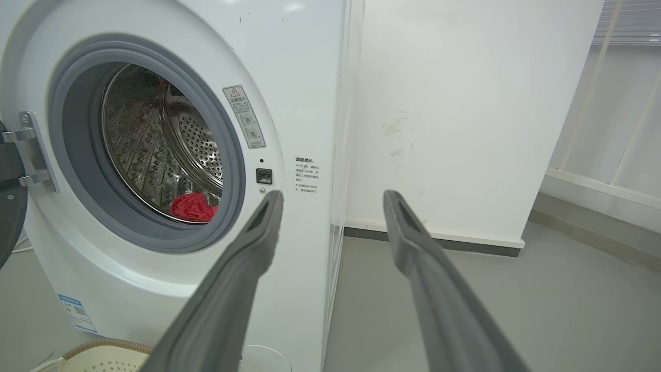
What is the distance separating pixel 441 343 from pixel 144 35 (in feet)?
1.40

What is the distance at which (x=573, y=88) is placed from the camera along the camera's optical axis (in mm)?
736

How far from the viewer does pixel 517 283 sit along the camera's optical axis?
84.0 cm

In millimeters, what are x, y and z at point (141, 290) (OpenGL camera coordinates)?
(-361, -207, -480)

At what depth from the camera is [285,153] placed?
1.066ft

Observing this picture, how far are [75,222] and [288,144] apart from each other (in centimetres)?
47.4

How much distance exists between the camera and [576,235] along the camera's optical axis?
1098mm

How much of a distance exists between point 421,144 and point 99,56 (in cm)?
83.7

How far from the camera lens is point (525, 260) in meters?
0.96

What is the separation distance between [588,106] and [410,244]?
162.5cm

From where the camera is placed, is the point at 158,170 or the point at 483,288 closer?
the point at 158,170

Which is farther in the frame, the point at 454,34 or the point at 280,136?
the point at 454,34

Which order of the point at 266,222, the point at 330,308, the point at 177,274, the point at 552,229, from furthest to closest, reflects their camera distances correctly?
the point at 552,229 > the point at 330,308 > the point at 177,274 > the point at 266,222

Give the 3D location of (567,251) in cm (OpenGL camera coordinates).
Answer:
(98.6, -28.4, -101.2)

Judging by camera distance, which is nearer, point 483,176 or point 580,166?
point 483,176

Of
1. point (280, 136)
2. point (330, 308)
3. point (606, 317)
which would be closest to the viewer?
point (280, 136)

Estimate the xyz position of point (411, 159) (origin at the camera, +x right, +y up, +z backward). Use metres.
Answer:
(0.294, 0.083, -0.906)

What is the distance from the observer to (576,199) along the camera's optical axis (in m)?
1.27

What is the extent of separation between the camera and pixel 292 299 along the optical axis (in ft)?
1.39

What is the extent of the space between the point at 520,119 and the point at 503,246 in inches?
18.73

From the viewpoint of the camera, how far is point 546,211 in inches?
48.42

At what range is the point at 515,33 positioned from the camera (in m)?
0.71

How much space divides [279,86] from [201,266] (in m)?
0.35
